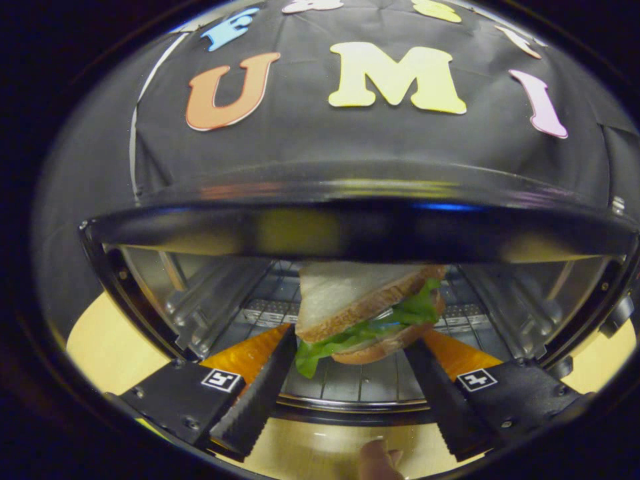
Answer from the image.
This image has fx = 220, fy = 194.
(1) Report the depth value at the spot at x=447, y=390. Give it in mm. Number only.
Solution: 56
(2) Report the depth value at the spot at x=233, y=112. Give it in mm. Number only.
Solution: 368
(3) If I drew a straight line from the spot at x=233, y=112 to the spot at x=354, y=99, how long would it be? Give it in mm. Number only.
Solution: 262
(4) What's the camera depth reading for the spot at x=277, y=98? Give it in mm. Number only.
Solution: 345
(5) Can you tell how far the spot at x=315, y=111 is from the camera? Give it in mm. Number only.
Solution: 357
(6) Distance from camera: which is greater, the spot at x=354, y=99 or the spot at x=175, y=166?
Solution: spot at x=175, y=166
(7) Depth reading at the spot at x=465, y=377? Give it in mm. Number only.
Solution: 57
